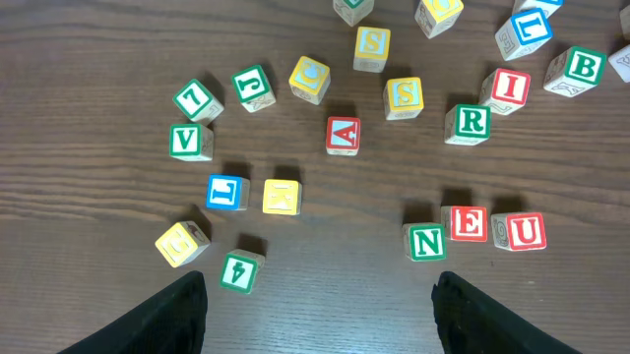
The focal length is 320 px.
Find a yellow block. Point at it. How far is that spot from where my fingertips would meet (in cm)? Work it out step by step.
Where the fingertips would meet: pixel (313, 290), depth: about 9.5 cm
Yellow block: pixel (283, 191), depth: about 28.6 cm
Forward = object depth - fingertip depth = 28.6 - 9.5 = 19.1 cm
Right of the fingertips: about -2.9 cm
Down from the fingertips: about -2.1 cm
Distance = sqrt(forward^2 + right^2 + down^2) = sqrt(19.1^2 + (-2.9)^2 + (-2.1)^2) = 19.4 cm
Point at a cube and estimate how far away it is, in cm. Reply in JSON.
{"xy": [574, 75], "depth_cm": 27.9}
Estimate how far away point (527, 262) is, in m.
0.294
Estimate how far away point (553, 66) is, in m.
0.301
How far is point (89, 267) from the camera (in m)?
0.322
